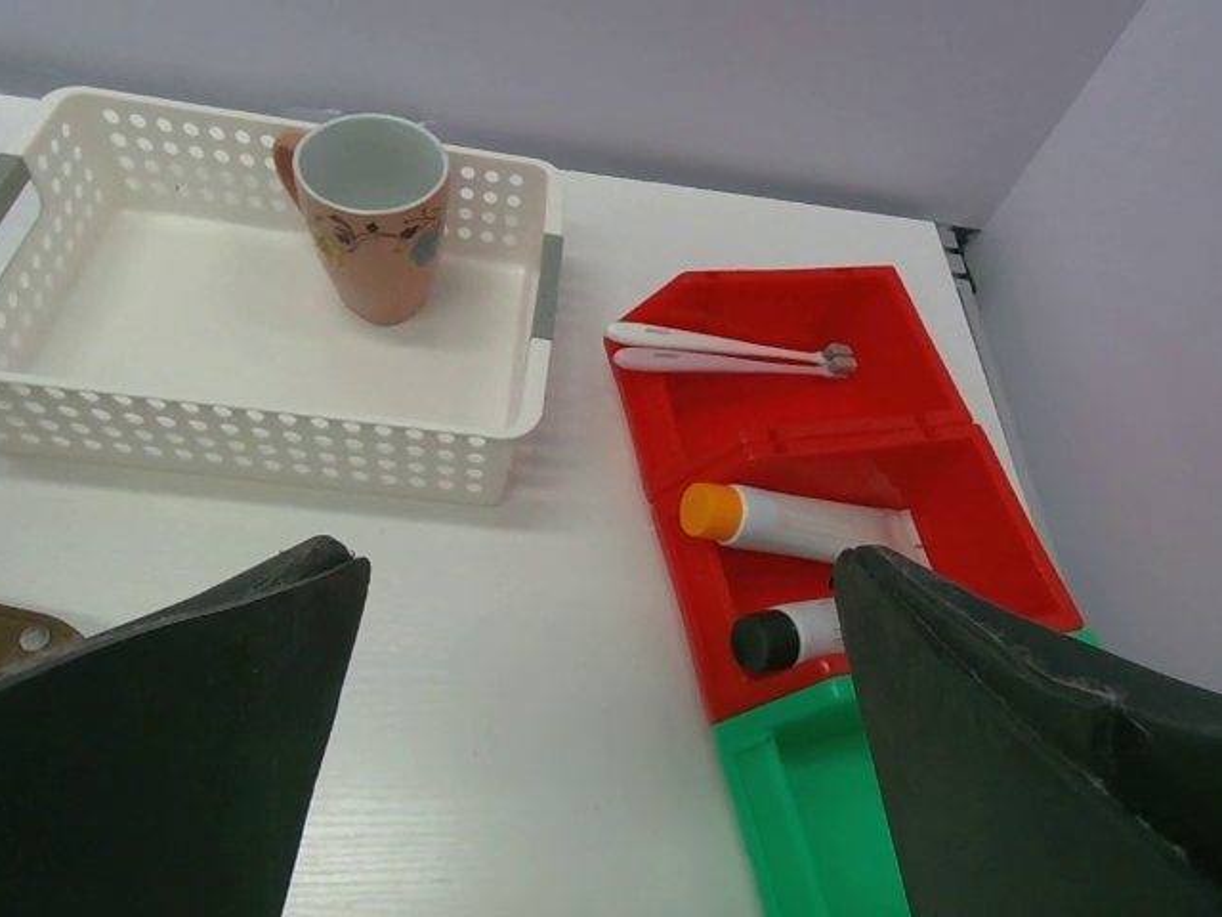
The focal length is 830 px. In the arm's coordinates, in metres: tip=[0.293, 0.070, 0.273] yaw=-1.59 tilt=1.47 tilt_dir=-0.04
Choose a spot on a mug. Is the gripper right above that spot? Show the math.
Mug: at (361, 170)
Going straight down, the gripper lands at: (504, 826)
Gap right in the picture ≈ -0.108 m
Gap up in the picture ≈ 0.321 m
Picture right, in the arm's axes = (cos(yaw), sin(yaw)) = (cos(-1.59), sin(-1.59)) = (-0.019, -1.000)
Picture up, in the arm's axes = (-sin(yaw), cos(yaw)) = (1.000, -0.019)
Move = gap right × picture right + gap up × picture up = -0.108 × (-0.019, -1.000) + 0.321 × (1.000, -0.019) = (0.323, 0.102) m
New position = tip + move = (0.293, 0.070) + (0.323, 0.102) = (0.616, 0.172) m
Distance to move = √(0.323² + 0.102²) = 0.339 m
Lined up (within 0.02 m)? 0.339 ≥ 0.02, so no
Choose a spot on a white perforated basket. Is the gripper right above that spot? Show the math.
White perforated basket: at (159, 348)
Going straight down, the gripper lands at: (504, 826)
Gap right in the picture ≈ -0.218 m
Gap up in the picture ≈ 0.250 m
Picture right, in the arm's axes = (cos(yaw), sin(yaw)) = (cos(-1.59), sin(-1.59)) = (-0.019, -1.000)
Picture up, in the arm's axes = (-sin(yaw), cos(yaw)) = (1.000, -0.019)
Move = gap right × picture right + gap up × picture up = -0.218 × (-0.019, -1.000) + 0.250 × (1.000, -0.019) = (0.254, 0.213) m
New position = tip + move = (0.293, 0.070) + (0.254, 0.213) = (0.547, 0.283) m
Distance to move = √(0.254² + 0.213²) = 0.331 m
Lined up (within 0.02 m)? 0.331 ≥ 0.02, so no
